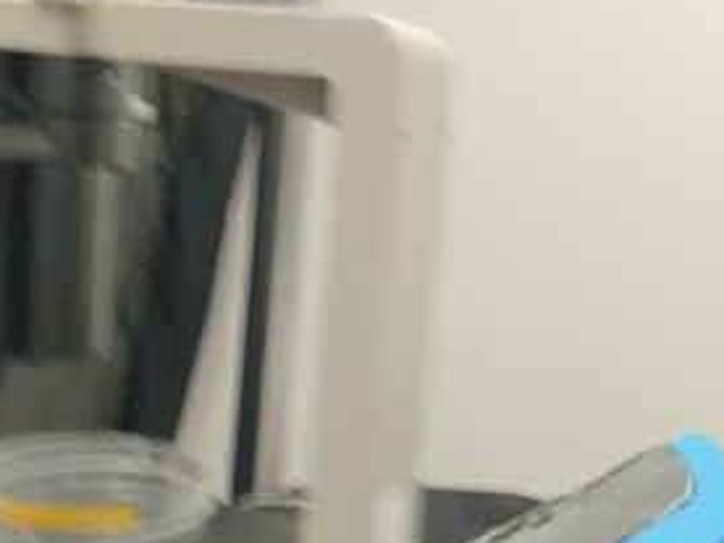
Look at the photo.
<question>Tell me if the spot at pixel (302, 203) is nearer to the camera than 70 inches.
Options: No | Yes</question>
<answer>Yes</answer>
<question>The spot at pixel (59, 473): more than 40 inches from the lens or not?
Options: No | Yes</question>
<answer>No</answer>
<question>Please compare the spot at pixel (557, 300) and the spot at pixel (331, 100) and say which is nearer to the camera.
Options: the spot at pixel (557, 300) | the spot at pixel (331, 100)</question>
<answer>the spot at pixel (331, 100)</answer>
